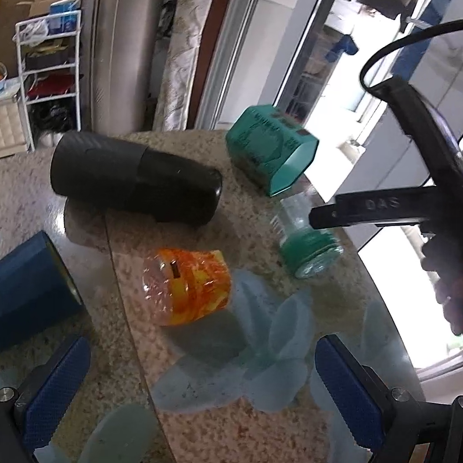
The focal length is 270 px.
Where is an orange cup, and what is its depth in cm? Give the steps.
Position in the image: (188, 286)
Edge pixels: (187, 250), (187, 323)
Apparent span = 323 − 250 = 73 px
Physical span ≈ 5.6 cm
Distance = focal length × physical span / apparent span = 270 × 5.6 / 73 = 20.7 cm
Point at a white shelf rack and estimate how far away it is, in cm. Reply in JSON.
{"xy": [73, 66], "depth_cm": 95.8}
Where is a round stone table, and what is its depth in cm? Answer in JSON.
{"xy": [256, 442], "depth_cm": 19.6}
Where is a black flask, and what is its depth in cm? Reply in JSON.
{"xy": [136, 179], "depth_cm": 23.6}
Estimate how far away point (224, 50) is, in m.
1.088
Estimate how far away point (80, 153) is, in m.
0.223
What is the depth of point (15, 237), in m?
0.241
